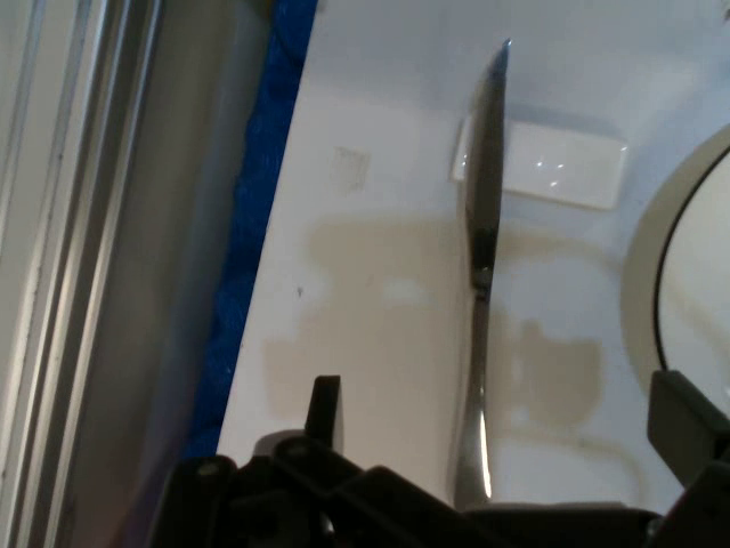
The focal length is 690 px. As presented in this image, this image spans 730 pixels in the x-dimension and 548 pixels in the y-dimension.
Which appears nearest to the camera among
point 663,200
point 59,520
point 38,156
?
point 663,200

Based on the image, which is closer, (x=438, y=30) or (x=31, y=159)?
(x=438, y=30)

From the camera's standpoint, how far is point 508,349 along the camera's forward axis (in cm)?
33.8

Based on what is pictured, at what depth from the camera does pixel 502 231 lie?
33.4cm

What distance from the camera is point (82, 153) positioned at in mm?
404

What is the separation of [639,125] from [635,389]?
0.398 feet

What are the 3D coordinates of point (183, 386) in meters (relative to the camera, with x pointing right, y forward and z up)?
(-0.183, 0.694, -0.114)

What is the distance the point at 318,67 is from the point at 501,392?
0.620ft

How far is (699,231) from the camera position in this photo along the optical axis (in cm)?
28.5

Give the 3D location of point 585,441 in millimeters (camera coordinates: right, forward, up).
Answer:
(105, 331, -80)

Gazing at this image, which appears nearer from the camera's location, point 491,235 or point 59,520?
point 491,235

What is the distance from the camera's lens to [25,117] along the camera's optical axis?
0.407 meters

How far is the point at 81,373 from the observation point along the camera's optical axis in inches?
17.15

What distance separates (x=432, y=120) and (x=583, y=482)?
19.0 cm

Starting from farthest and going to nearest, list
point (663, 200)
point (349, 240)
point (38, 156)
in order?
point (38, 156), point (349, 240), point (663, 200)

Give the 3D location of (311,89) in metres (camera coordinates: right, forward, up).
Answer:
(-0.028, 0.359, 0.095)

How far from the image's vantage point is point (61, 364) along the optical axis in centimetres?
42.1

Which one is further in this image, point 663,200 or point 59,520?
point 59,520

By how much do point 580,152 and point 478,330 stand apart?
96mm

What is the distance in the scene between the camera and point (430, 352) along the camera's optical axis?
0.350 m

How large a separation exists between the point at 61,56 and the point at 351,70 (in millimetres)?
175

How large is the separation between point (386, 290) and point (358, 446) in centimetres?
8.6

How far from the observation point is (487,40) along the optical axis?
13.00 inches
